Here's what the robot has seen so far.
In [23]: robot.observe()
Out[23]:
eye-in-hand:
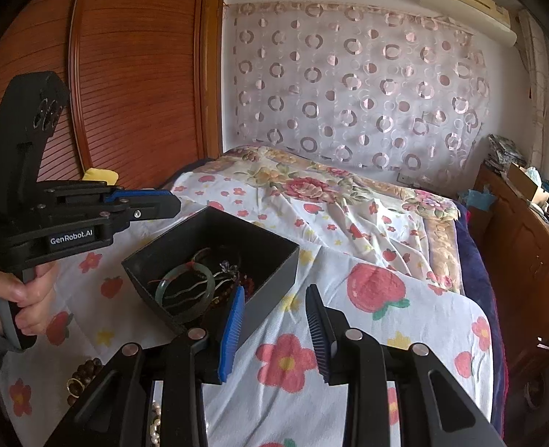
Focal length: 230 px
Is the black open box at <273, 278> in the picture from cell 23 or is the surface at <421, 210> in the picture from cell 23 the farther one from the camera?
the surface at <421, 210> in the picture from cell 23

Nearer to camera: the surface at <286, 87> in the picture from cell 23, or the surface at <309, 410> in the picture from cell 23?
the surface at <309, 410> in the picture from cell 23

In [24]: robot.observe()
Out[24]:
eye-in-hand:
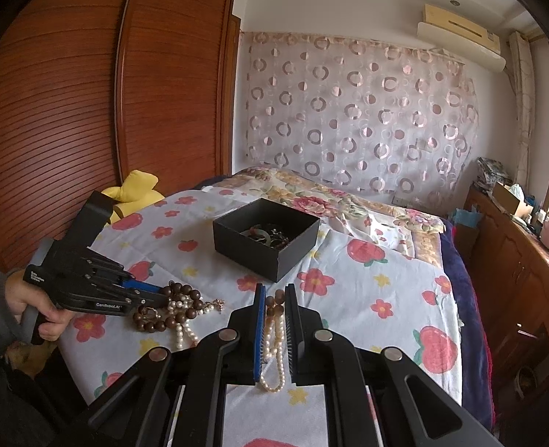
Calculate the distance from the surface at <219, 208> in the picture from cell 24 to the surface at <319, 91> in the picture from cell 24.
about 183.2 cm

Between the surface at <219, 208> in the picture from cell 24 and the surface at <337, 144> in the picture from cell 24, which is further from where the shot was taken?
the surface at <337, 144> in the picture from cell 24

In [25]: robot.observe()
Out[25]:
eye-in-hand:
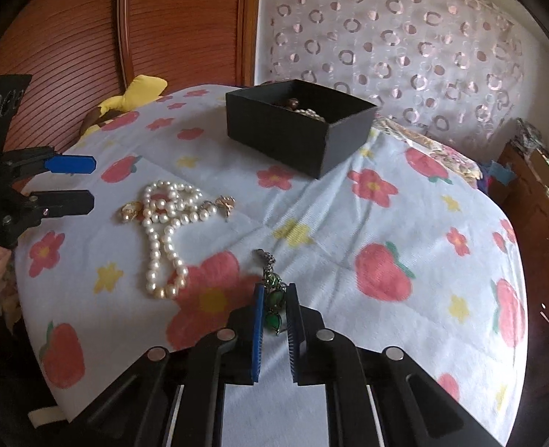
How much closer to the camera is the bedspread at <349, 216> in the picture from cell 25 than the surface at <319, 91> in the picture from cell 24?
162.4 cm

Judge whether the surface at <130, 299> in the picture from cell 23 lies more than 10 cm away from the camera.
yep

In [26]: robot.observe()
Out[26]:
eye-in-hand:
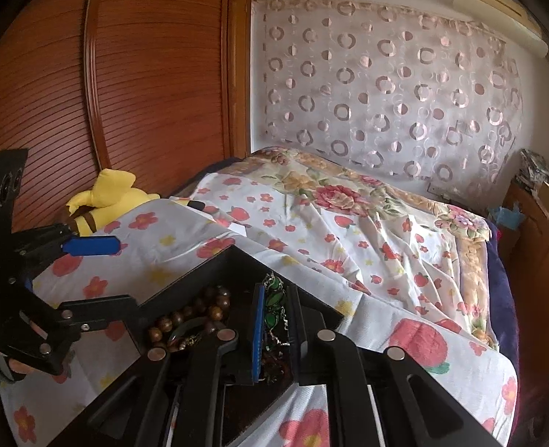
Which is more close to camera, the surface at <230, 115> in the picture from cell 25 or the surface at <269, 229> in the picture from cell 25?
the surface at <269, 229> in the picture from cell 25

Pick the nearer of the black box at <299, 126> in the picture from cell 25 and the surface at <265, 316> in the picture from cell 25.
the surface at <265, 316> in the picture from cell 25

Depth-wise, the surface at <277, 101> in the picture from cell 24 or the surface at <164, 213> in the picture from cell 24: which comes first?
the surface at <164, 213> in the picture from cell 24

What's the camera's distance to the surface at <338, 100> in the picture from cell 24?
about 176.9 cm

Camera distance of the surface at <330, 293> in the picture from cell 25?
about 13.2 cm

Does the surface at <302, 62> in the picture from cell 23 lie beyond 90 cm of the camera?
yep

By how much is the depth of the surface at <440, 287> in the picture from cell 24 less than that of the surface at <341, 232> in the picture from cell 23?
44.1 cm

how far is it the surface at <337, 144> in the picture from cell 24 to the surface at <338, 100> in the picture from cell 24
about 43.1 cm

